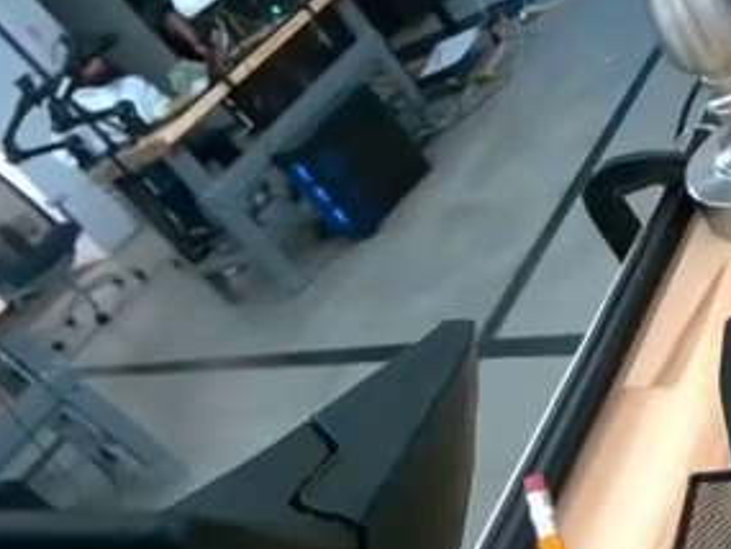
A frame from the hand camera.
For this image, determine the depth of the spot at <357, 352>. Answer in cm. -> 286 centimeters
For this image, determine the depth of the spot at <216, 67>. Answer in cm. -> 359 centimeters
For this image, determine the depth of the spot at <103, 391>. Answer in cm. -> 439 centimeters
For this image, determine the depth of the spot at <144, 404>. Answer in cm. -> 386 centimeters
